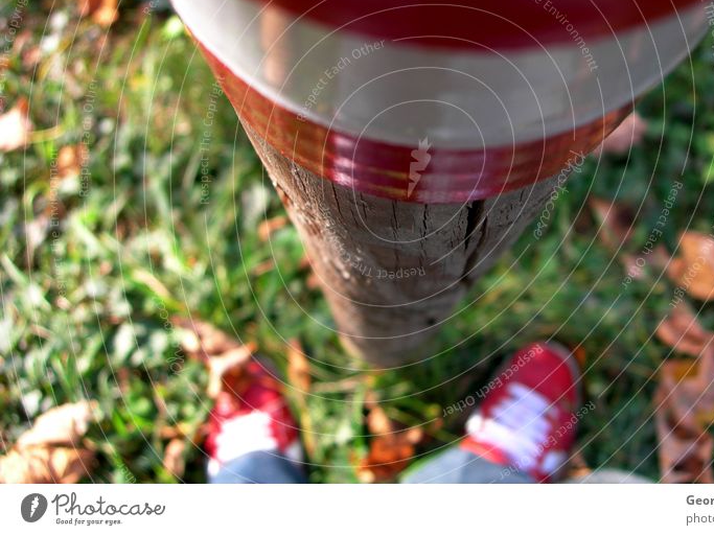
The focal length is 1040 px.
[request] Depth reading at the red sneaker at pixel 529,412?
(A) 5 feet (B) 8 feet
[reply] A
